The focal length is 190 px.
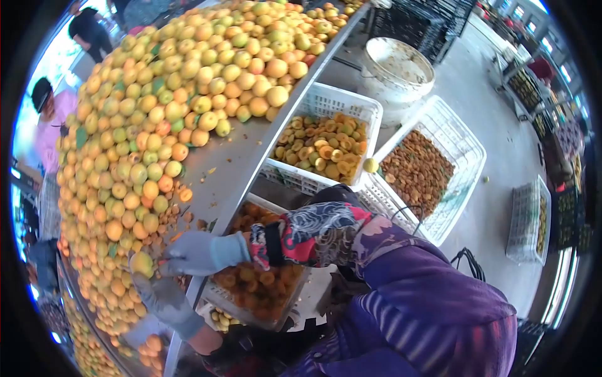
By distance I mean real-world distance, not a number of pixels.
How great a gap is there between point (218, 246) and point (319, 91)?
2.056 ft

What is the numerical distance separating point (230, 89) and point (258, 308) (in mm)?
609

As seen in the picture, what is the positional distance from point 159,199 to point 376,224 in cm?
45.6

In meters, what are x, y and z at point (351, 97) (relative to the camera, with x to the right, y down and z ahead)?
(0.170, -0.305, 0.642)

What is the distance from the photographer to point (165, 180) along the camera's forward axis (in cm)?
37.9

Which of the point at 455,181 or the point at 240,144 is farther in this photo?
the point at 455,181

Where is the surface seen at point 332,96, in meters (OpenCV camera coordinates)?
(0.104, -0.316, 0.663)

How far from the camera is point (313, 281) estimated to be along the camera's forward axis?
72.0cm

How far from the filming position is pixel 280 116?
386 millimetres

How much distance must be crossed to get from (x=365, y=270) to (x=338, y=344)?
0.113 m

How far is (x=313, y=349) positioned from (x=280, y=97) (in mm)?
485

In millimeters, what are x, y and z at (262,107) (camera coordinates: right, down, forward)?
(-97, -169, 412)

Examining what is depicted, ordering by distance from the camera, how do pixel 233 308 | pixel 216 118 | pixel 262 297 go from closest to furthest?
pixel 216 118, pixel 233 308, pixel 262 297

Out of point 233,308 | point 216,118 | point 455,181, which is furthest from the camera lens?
point 455,181

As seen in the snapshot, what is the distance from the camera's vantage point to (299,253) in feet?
0.827

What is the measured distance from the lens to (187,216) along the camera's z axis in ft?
1.238

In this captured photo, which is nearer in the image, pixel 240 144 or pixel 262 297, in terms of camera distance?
pixel 240 144

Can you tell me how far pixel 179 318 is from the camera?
0.192 metres

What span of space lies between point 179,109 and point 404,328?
0.546 m

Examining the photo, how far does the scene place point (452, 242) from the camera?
2.374 feet

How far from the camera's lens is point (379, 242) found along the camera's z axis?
21.4 centimetres

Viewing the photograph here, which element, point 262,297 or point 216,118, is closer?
point 216,118

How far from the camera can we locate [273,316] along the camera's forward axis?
0.462 metres
